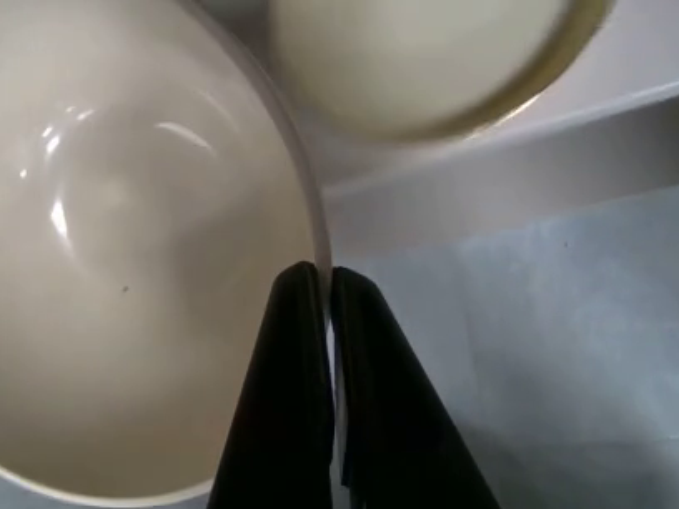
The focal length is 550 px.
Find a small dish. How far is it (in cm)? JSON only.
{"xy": [420, 59], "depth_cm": 27.6}
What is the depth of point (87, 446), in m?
0.176
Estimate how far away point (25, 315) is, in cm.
19.1
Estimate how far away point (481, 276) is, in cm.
65.0
